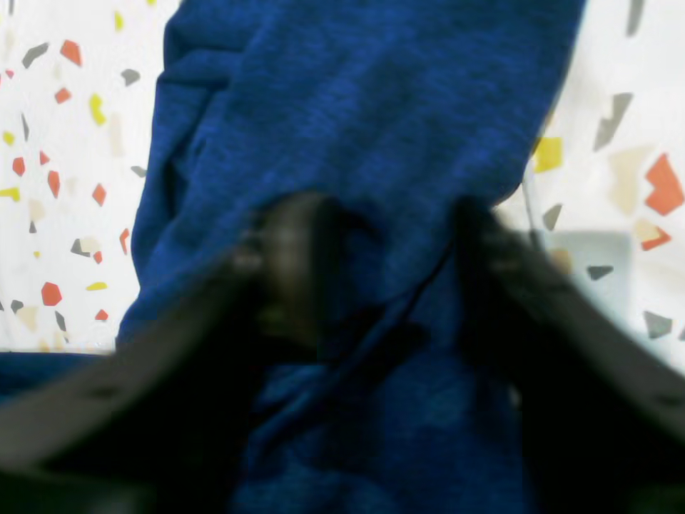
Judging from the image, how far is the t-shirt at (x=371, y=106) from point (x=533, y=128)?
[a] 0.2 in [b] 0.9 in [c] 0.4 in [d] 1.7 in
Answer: d
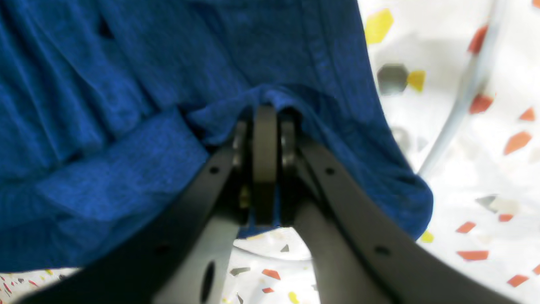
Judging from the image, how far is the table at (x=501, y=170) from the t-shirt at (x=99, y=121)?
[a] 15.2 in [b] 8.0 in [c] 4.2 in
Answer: b
